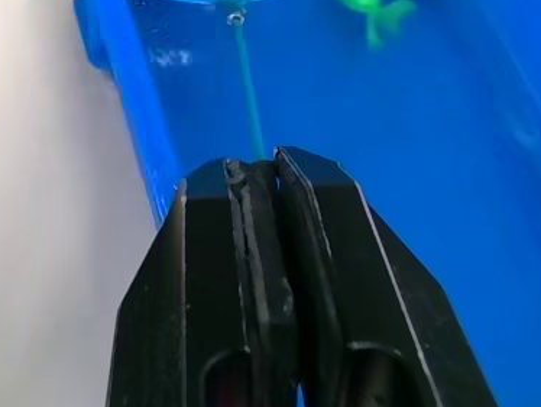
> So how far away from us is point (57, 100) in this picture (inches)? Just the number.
8.0
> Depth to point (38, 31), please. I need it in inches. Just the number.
8.3
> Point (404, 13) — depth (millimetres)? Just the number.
251
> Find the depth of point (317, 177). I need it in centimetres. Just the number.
7.6
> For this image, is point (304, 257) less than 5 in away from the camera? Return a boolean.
true
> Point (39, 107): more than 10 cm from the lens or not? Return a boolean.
true
